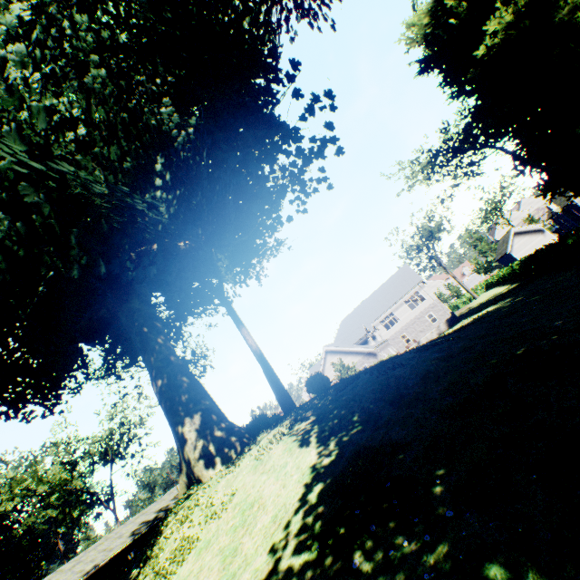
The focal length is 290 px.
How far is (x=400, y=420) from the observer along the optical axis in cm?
725

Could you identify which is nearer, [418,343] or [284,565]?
[284,565]

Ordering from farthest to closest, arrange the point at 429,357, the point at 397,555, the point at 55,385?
the point at 55,385 > the point at 429,357 > the point at 397,555

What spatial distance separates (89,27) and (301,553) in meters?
15.8

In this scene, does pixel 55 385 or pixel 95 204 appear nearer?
pixel 95 204

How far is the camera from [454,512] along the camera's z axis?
3.51 metres

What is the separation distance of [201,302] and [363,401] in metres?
25.2

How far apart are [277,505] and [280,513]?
475 millimetres

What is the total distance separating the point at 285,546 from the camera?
5.29 metres

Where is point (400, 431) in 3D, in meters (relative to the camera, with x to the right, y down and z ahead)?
(2.53, 3.26, 6.67)

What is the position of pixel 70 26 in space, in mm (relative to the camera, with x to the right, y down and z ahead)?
(-6435, -7709, 8492)

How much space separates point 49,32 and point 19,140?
356cm

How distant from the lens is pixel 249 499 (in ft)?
26.6

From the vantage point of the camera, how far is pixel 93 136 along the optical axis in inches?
472

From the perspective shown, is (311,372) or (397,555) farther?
(311,372)

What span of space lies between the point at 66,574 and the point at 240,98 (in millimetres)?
45148

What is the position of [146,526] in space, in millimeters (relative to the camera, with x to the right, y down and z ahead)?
(-16779, 27576, 33875)

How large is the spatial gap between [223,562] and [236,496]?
2.56 meters

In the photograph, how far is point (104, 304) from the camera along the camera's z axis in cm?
1667

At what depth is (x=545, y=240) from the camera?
41.8 metres

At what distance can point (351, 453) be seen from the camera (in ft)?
23.4

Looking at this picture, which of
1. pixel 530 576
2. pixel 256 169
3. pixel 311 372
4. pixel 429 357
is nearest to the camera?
pixel 530 576

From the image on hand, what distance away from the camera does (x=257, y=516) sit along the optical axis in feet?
23.6
